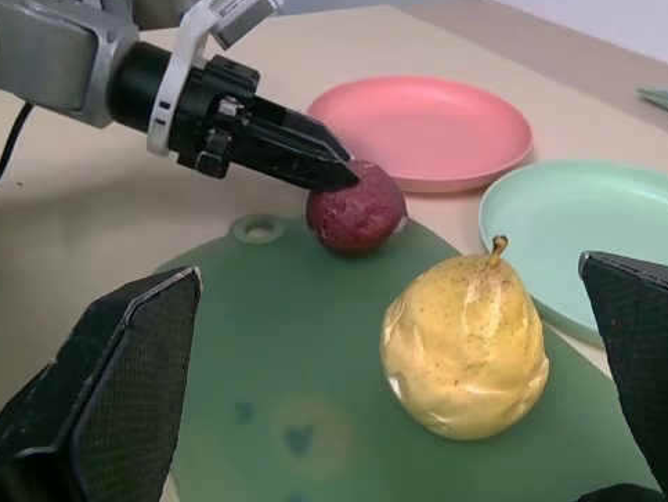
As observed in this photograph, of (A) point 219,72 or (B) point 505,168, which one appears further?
(B) point 505,168

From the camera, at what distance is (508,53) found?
0.68m

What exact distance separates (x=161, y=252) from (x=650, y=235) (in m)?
0.33

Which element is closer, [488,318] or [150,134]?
[488,318]

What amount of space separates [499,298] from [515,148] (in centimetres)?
27.3

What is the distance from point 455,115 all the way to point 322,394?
33.9cm

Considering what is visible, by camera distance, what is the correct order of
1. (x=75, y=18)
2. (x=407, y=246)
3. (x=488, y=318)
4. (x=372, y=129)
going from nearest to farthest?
(x=488, y=318) < (x=75, y=18) < (x=407, y=246) < (x=372, y=129)

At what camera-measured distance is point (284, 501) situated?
0.747ft

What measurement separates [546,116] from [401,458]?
408 mm

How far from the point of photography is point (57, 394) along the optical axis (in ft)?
0.20

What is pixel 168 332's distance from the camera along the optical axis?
0.08m

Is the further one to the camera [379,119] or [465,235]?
[379,119]

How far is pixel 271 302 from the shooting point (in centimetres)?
31.7

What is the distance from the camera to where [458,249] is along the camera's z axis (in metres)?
0.36

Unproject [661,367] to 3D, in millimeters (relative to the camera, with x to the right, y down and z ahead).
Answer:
(46, 16, 76)

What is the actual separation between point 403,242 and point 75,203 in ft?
0.77

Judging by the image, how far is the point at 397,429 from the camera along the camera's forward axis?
0.833ft

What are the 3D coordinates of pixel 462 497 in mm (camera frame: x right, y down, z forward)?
(54, 104, 229)

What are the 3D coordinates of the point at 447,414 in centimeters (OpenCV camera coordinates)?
(4.6, 6.6, 22.2)

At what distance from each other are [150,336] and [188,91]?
9.21 inches

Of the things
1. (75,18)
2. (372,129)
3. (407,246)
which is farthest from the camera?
(372,129)

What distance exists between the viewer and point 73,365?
0.06 m

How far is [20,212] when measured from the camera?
380 mm
